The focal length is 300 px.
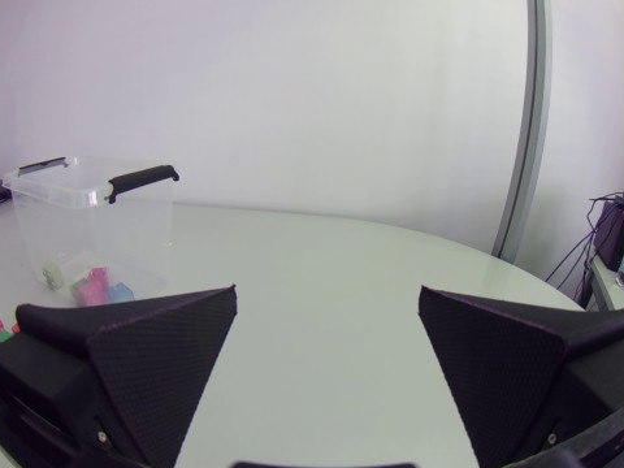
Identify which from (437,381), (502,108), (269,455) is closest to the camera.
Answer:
(269,455)

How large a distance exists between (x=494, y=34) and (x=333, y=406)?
3.355 feet

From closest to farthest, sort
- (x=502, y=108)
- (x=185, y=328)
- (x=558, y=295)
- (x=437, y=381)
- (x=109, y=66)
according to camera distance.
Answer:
(x=185, y=328)
(x=437, y=381)
(x=558, y=295)
(x=109, y=66)
(x=502, y=108)

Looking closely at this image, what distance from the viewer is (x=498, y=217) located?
33.62 inches

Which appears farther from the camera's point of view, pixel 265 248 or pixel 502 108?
pixel 502 108

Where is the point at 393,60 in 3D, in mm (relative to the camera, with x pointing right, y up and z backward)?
(212, 463, -671)

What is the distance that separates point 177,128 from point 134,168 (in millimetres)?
385

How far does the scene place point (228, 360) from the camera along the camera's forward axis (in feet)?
0.968

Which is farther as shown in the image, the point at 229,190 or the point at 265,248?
the point at 229,190

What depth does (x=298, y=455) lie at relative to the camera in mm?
197

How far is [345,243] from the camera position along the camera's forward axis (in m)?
0.635

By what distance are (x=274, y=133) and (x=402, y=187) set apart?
1.259ft

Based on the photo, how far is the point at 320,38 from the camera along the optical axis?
2.114ft

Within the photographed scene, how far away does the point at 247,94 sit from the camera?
0.693m

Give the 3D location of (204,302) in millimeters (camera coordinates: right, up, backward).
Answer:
(-31, -20, -80)

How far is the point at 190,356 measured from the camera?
0.072 meters

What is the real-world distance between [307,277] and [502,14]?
98.5 cm

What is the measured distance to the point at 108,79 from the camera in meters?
0.638

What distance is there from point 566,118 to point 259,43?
1081mm

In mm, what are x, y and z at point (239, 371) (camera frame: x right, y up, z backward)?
(-78, -145, -284)

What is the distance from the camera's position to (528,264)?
934mm

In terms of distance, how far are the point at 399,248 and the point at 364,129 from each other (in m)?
0.334

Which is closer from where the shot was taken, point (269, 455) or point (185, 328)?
point (185, 328)
